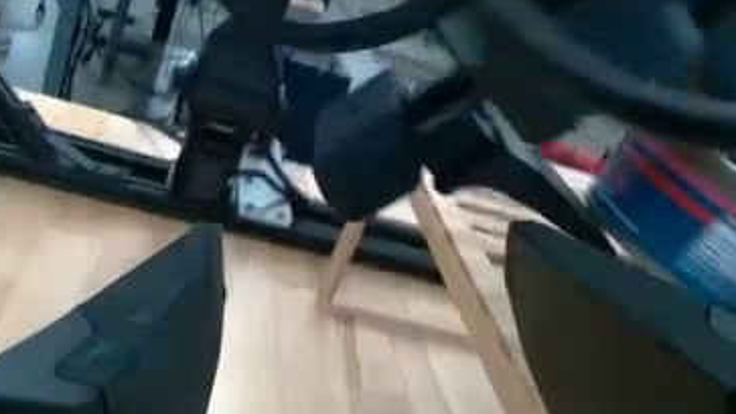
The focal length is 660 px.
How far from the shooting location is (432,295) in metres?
0.620

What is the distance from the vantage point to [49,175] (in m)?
0.544

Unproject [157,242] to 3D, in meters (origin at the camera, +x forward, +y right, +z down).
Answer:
(0.537, -0.176, 0.029)

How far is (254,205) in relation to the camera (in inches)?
23.38

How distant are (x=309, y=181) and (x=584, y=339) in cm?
61.2

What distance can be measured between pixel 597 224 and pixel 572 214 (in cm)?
1.4

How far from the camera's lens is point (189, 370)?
3.36 inches

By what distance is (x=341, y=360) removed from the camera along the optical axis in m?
0.495

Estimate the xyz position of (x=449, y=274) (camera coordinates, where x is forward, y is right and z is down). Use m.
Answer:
(0.333, 0.039, 0.033)

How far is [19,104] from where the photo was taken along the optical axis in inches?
21.01

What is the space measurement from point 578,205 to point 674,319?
188 mm

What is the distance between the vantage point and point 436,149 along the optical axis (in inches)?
9.08

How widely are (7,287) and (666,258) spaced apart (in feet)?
1.279

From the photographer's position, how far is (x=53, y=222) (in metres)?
0.502

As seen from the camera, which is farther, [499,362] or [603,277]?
[499,362]

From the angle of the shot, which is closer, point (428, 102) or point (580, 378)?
point (580, 378)

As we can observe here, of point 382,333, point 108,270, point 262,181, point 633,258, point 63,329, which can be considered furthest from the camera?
point 262,181

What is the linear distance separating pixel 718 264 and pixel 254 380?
298 mm

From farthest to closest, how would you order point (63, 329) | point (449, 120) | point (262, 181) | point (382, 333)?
point (262, 181) → point (382, 333) → point (449, 120) → point (63, 329)

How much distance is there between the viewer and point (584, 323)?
8.6cm

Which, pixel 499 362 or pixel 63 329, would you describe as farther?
pixel 499 362

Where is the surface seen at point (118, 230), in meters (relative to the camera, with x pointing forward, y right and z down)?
(0.529, -0.207, 0.019)

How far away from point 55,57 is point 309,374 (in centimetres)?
211.5
